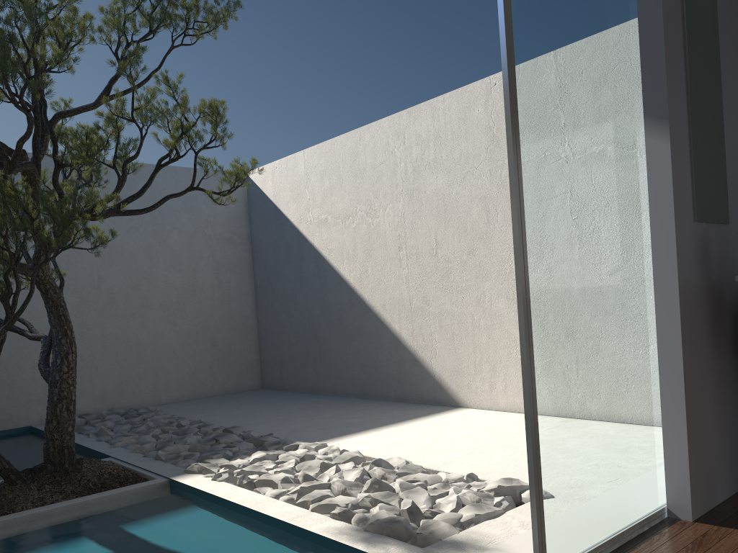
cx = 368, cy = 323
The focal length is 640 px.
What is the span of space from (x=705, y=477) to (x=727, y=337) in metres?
0.65

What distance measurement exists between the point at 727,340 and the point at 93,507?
11.0 ft

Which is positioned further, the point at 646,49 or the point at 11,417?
the point at 11,417

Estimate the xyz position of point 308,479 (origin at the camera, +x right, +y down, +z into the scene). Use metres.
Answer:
(-0.34, 0.88, 3.55)

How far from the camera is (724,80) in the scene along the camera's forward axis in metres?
2.91

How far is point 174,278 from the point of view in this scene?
743 centimetres

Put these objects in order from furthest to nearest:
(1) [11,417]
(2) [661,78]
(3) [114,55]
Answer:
(1) [11,417]
(3) [114,55]
(2) [661,78]

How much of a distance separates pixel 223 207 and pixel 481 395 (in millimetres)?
4189

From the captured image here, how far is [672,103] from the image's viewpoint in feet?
8.35

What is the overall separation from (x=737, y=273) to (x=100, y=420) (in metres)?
5.59

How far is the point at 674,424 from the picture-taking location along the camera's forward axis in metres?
2.58

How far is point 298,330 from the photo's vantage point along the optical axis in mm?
7466

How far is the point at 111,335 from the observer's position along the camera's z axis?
22.8 feet

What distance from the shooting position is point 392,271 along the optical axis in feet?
20.3

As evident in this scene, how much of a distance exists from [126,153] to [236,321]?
4772mm

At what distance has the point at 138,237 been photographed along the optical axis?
23.5 feet

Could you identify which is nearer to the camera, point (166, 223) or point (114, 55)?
point (114, 55)

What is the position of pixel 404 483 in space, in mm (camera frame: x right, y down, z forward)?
(184, 830, 3288)

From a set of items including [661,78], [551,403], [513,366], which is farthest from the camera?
[513,366]

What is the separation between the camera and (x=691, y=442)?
8.45 ft

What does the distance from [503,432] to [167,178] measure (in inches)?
198

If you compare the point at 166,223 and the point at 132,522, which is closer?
the point at 132,522

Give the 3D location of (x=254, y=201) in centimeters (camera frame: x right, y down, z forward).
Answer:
(-144, -151, 799)
